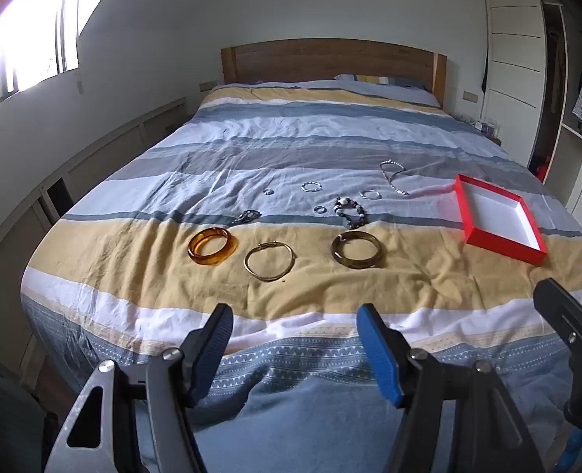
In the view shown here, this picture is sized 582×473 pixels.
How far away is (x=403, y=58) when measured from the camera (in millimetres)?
1357

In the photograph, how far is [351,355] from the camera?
0.670ft

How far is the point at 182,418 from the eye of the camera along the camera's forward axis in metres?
0.045

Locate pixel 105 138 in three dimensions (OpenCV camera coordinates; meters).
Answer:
(-1.158, -0.624, 1.060)

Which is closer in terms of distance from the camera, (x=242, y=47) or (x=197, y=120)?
(x=197, y=120)

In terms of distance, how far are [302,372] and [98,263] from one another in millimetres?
402

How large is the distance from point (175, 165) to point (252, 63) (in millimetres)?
1538

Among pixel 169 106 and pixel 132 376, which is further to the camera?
pixel 169 106

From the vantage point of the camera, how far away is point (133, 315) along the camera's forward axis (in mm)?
272

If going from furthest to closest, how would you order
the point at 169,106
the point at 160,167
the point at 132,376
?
the point at 169,106
the point at 160,167
the point at 132,376

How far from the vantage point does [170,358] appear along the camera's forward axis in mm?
67

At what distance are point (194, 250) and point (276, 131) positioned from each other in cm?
60.1

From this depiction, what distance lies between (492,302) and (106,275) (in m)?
0.622

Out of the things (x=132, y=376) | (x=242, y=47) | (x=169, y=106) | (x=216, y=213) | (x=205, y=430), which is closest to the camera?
(x=132, y=376)

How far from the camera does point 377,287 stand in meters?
0.282

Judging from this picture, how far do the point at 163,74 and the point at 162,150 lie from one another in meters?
1.351

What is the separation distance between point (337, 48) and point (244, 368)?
204.5 centimetres

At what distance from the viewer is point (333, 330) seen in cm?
23.3

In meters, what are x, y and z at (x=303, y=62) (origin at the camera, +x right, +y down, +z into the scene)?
(0.089, -1.383, 1.526)

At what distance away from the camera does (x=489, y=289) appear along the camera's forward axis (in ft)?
0.878

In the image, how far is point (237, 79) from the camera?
1664 millimetres

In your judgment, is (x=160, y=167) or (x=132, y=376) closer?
(x=132, y=376)

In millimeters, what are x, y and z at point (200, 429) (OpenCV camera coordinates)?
(-95, 196, 172)
